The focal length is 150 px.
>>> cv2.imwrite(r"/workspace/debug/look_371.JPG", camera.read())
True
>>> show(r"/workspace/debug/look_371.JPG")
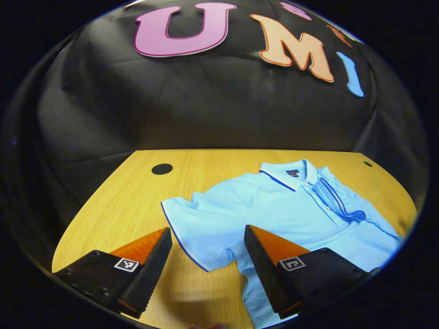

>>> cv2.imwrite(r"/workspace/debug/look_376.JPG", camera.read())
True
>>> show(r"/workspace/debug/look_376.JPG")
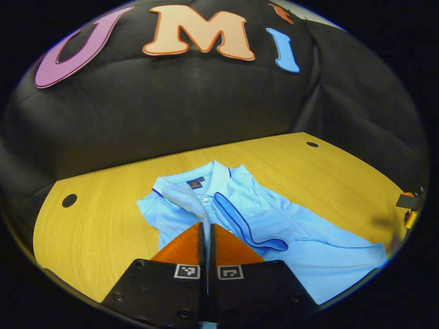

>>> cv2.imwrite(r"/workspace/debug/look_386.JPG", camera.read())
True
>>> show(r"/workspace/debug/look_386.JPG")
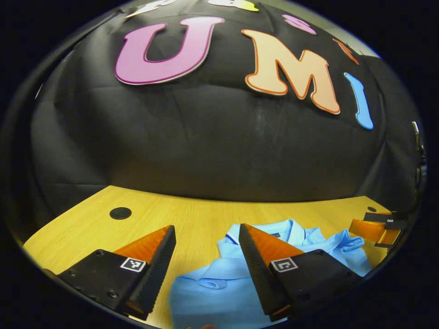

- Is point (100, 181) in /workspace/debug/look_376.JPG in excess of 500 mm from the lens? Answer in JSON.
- {"value": false}
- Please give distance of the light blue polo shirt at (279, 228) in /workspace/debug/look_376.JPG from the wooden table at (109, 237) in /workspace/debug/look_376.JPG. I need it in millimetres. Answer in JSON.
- {"value_mm": 259}
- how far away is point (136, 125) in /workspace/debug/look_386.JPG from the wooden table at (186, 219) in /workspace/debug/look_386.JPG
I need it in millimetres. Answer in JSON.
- {"value_mm": 277}
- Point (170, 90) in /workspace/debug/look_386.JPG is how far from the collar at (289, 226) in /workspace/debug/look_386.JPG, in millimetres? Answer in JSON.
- {"value_mm": 440}
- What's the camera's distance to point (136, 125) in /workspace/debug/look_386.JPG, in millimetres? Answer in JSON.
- {"value_mm": 306}
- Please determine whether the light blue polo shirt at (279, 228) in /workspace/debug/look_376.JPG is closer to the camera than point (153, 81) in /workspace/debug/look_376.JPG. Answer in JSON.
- {"value": true}
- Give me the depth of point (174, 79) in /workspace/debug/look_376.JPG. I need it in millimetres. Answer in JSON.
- {"value_mm": 298}
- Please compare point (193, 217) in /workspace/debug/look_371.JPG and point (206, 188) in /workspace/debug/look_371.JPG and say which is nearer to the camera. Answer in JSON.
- {"value": "point (193, 217) in /workspace/debug/look_371.JPG"}
